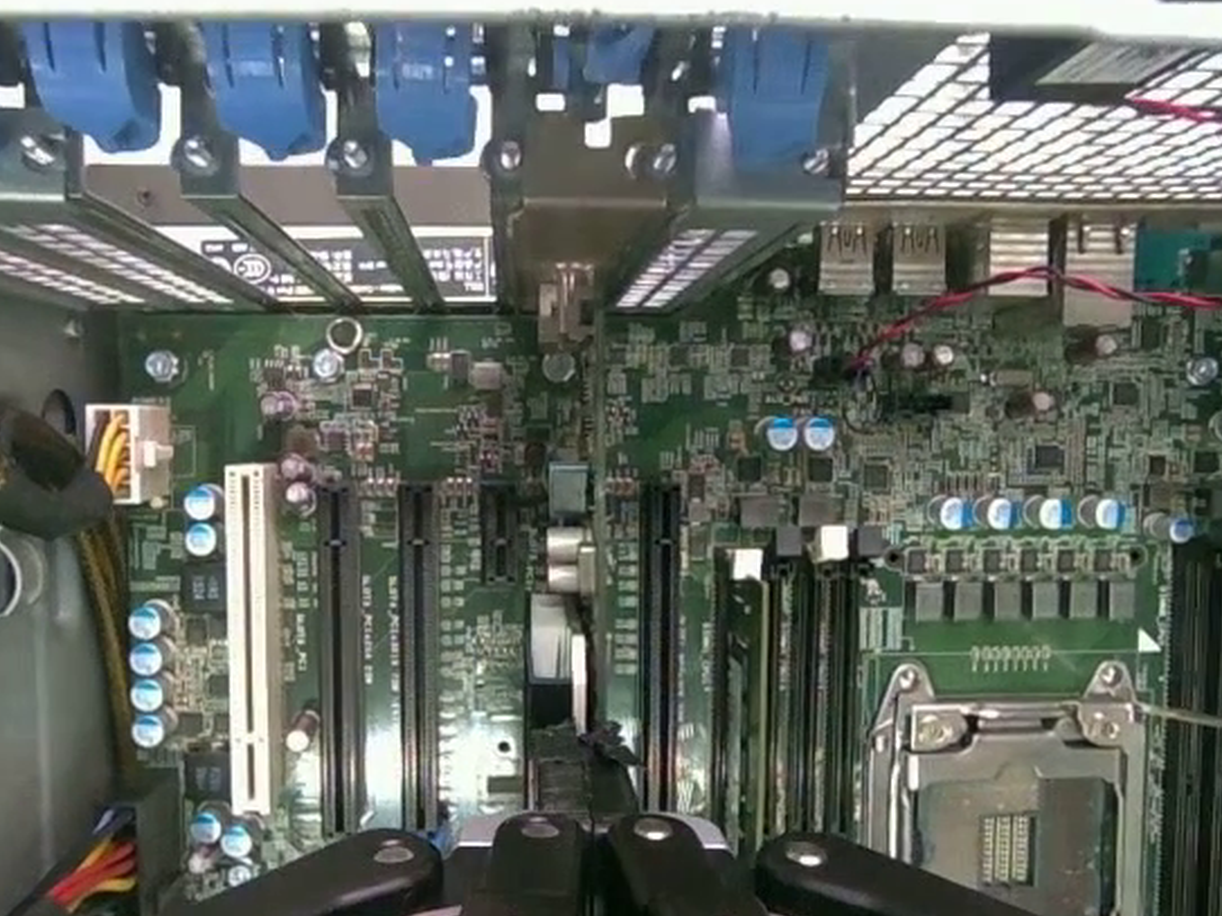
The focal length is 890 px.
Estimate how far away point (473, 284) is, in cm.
18.9
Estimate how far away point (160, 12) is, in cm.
7.4
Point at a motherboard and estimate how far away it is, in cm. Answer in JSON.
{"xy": [867, 584], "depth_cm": 23.1}
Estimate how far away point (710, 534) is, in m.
0.23
